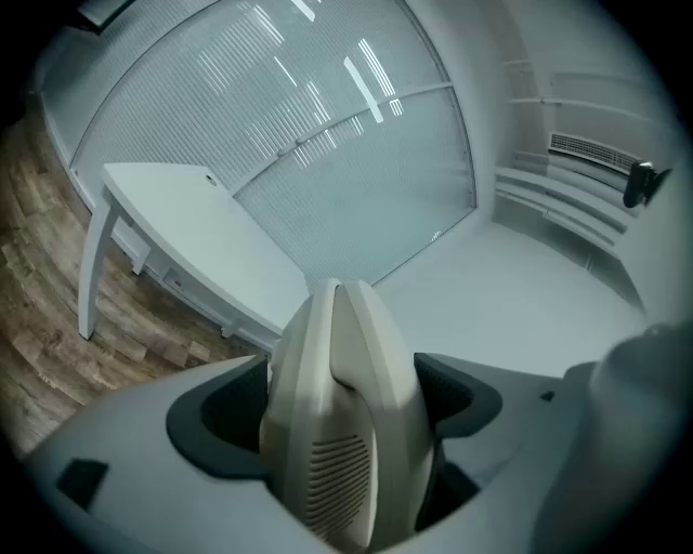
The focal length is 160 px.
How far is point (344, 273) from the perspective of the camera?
3.809ft

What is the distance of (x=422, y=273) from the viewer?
1286mm

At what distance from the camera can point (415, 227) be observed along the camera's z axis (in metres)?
1.158

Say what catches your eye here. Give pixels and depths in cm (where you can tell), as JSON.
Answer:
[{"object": "table", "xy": [207, 243], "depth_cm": 33.8}, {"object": "handset", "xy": [341, 412]}]

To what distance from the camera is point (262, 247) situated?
68.6cm

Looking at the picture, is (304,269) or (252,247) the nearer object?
(252,247)

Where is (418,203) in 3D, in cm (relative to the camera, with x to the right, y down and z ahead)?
(51.7, -52.5, 106.3)

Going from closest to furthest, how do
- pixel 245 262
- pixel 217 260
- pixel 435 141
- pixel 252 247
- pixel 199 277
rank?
pixel 199 277 < pixel 217 260 < pixel 245 262 < pixel 252 247 < pixel 435 141

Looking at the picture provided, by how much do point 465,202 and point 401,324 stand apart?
1.203 metres

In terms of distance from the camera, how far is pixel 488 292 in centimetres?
97.1

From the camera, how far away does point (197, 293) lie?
81.3 cm

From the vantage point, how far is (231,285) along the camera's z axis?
1.125ft

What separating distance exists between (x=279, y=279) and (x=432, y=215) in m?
1.185

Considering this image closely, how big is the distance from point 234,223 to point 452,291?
1.373 metres

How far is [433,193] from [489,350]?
113.4 cm

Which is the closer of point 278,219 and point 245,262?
point 245,262

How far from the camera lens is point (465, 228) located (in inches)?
51.08

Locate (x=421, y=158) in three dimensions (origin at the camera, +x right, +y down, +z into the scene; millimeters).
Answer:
(499, -787, 890)
